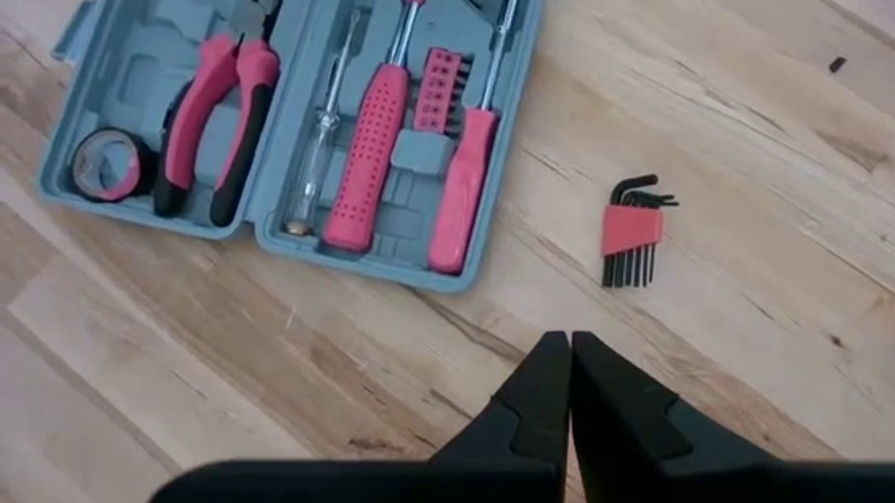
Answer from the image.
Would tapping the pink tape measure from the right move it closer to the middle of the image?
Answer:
No.
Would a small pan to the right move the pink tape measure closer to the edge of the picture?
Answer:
Yes.
